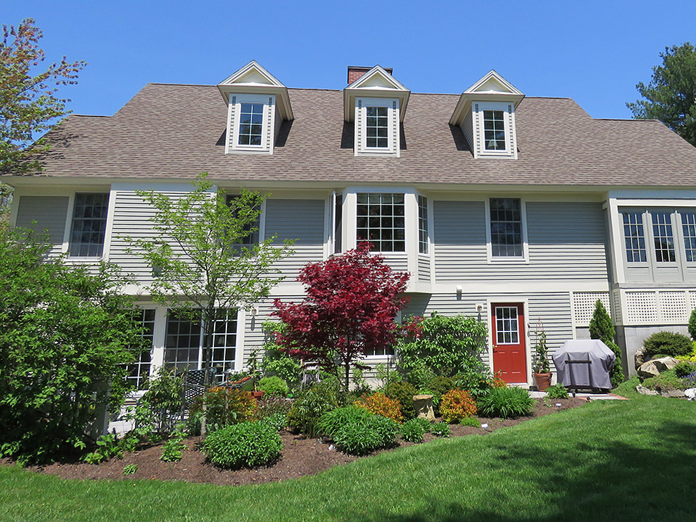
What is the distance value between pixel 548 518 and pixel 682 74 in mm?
32019

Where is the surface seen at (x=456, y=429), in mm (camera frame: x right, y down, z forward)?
(1930, 2980, 7863)

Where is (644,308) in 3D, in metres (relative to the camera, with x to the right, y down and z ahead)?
(8.03, 1.28, 11.96)

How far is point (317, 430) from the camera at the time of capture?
7.21 meters

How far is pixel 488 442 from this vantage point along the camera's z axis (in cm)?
647

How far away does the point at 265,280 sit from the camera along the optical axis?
944cm

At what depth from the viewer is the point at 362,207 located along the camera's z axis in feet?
39.9

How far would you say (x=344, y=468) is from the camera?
5.83 metres

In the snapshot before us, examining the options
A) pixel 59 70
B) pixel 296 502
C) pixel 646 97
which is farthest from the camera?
pixel 646 97

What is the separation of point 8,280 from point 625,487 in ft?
27.1

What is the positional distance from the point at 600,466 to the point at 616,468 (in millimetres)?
159

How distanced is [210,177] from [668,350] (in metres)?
12.6

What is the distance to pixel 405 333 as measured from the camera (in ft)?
37.6

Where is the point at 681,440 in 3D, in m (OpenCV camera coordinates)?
(4.41, 2.37, 5.83)

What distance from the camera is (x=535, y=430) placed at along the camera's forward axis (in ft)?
23.4

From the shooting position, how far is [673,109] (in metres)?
26.9

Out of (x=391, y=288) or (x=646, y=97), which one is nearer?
(x=391, y=288)

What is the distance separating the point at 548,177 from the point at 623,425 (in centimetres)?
780

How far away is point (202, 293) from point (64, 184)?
5.62m

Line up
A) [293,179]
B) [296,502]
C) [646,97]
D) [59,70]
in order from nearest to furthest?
[296,502], [293,179], [59,70], [646,97]

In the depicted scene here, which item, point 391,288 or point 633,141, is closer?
point 391,288

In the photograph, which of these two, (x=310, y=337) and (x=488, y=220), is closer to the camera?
(x=310, y=337)

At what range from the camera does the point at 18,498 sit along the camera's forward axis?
16.4ft
